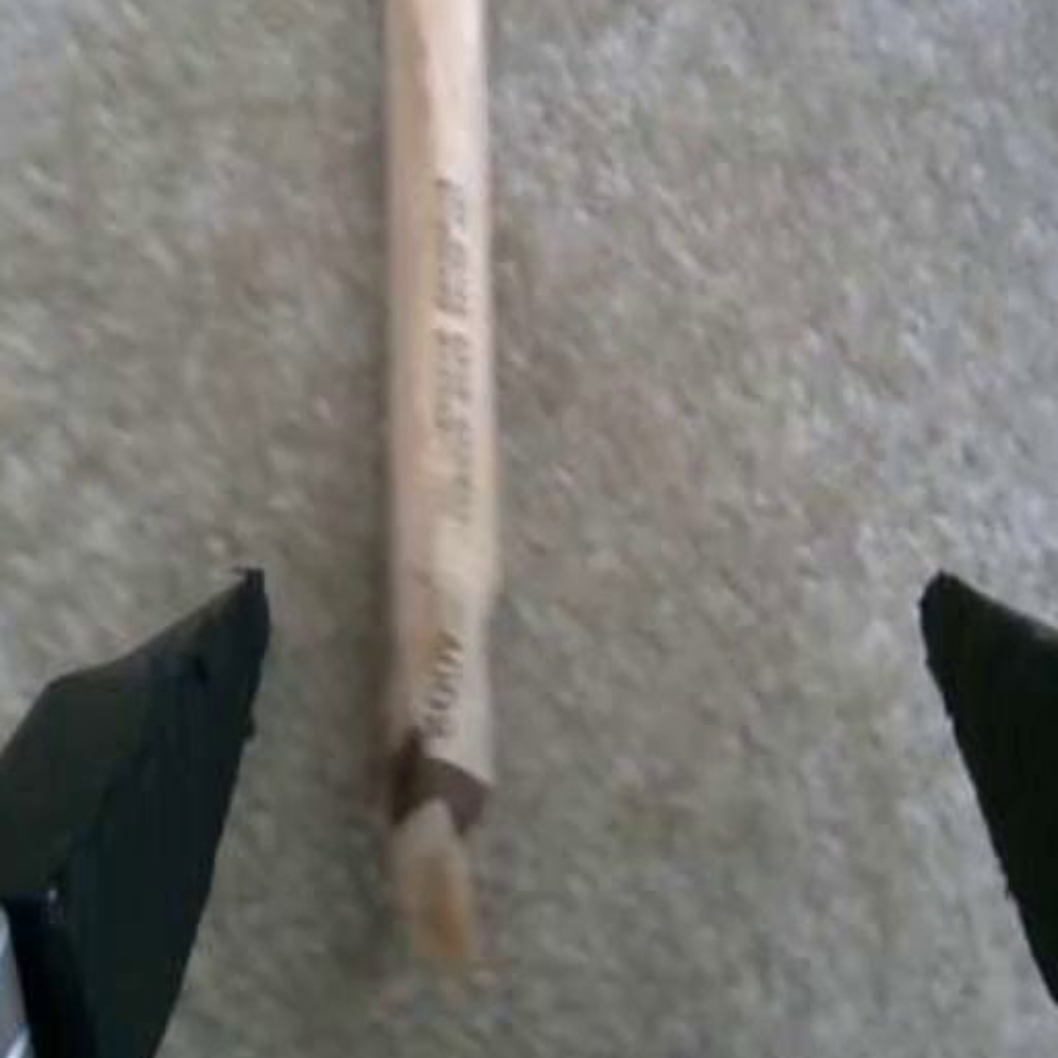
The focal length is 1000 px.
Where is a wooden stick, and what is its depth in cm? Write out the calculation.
Pixel: (441, 418)
Edge pixels: (390, 429), (494, 429)
Size in pixels = 494 - 390 = 104 px
Real size: about 1.4 cm
Depth = focal length * real size / size in pixels = 1000 * 1.4 / 104 = 13.5 cm
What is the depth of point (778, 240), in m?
0.179
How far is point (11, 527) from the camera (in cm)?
12.6
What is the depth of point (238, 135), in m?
0.156
